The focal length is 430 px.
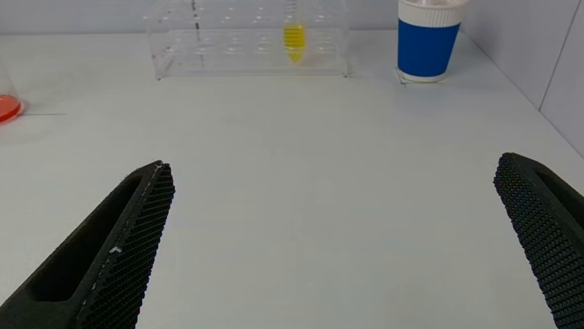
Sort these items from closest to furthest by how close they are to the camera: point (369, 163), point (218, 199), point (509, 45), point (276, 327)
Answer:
1. point (276, 327)
2. point (218, 199)
3. point (369, 163)
4. point (509, 45)

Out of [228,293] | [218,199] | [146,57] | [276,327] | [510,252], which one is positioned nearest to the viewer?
[276,327]

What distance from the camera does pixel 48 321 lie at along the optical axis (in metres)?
0.07

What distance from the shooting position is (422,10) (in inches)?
17.89

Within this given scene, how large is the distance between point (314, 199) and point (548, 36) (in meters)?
0.30

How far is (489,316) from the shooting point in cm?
24.3

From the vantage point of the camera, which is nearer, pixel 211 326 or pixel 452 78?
pixel 211 326

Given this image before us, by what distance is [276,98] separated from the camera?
48.3 cm

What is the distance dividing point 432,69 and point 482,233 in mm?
252

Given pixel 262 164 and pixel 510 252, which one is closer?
pixel 510 252

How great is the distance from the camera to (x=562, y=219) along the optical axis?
0.297ft

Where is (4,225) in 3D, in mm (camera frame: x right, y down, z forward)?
(-215, 46, 320)

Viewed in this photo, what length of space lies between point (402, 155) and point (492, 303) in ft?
0.53

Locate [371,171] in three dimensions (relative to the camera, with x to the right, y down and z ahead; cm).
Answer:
(6.8, 0.6, 36.5)

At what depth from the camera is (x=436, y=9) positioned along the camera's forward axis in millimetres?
449

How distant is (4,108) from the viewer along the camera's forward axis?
17.77 inches

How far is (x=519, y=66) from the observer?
1.611 ft

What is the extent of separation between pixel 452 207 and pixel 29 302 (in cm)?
30.1

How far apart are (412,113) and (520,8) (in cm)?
18.7

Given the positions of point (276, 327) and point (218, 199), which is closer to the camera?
point (276, 327)

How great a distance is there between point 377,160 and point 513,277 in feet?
0.49

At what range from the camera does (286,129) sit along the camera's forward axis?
425 mm

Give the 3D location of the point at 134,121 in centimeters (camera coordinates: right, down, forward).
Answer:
(-16.2, -4.4, 44.7)
